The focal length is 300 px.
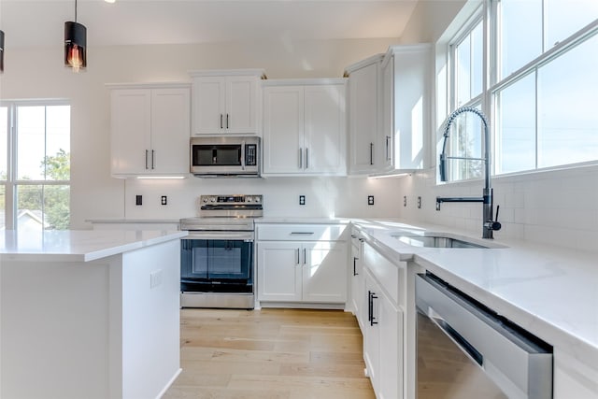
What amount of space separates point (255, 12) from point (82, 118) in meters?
2.53

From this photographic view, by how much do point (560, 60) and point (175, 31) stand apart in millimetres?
3507

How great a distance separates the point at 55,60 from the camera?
3.73m

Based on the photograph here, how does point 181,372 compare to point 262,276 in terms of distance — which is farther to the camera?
point 262,276

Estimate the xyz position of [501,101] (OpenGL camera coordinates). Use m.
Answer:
(1.17, 0.57, -1.72)

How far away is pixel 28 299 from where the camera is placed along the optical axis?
4.58 feet

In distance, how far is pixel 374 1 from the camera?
2801mm

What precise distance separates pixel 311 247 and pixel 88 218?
2.89 m

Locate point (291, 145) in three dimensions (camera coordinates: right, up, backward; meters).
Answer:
(-0.09, 0.59, -3.23)

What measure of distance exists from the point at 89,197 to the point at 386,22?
407 centimetres

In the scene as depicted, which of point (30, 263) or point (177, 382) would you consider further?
point (177, 382)

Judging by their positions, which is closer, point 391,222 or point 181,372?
point 181,372

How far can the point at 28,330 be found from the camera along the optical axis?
1.40m

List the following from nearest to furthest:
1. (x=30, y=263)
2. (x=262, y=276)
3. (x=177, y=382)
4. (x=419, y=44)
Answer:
1. (x=30, y=263)
2. (x=177, y=382)
3. (x=419, y=44)
4. (x=262, y=276)

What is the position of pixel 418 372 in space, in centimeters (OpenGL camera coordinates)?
(41, -59, -102)

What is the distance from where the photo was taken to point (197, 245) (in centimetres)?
301

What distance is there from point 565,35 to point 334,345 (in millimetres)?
2221

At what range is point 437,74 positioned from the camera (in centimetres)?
244

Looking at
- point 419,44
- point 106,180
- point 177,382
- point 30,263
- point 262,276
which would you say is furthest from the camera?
point 106,180

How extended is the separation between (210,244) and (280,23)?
2.47 metres

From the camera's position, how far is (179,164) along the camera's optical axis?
11.0ft

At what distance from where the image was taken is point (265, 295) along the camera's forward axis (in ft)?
9.77

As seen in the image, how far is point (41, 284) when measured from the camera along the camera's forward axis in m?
1.40
